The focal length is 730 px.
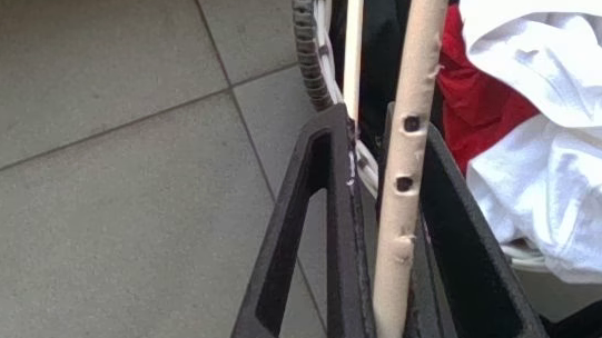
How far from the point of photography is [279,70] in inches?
32.14

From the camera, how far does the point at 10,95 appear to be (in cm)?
75.7

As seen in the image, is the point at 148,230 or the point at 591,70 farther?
the point at 148,230

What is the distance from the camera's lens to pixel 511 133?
0.470 meters

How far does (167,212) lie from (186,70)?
6.17 inches

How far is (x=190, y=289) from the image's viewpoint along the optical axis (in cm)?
77.3

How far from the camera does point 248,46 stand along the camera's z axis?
2.665 ft

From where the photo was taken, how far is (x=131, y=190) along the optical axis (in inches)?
30.40

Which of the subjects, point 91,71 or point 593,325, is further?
point 91,71

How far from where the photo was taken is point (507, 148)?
0.468 meters

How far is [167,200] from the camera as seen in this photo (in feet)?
2.552

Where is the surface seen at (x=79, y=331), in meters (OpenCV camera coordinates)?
(-0.228, 0.167, 0.748)

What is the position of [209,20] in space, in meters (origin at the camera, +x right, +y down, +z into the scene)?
(-0.102, -0.165, 0.806)

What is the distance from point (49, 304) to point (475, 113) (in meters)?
0.484

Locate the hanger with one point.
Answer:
(418,29)

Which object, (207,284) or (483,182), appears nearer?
(483,182)

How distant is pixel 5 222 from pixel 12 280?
0.060 m

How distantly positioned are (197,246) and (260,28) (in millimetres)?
252
